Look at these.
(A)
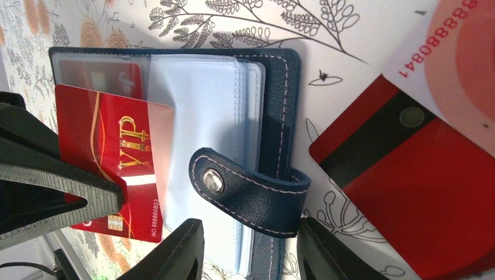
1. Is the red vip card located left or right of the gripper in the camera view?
right
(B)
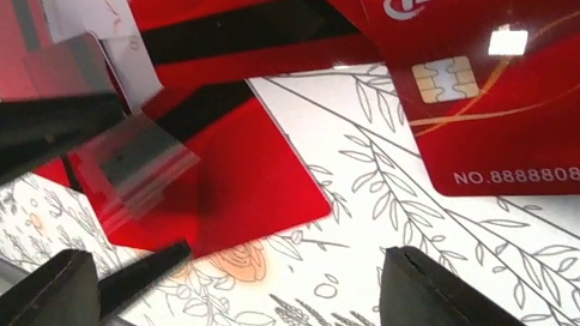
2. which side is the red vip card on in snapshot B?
right
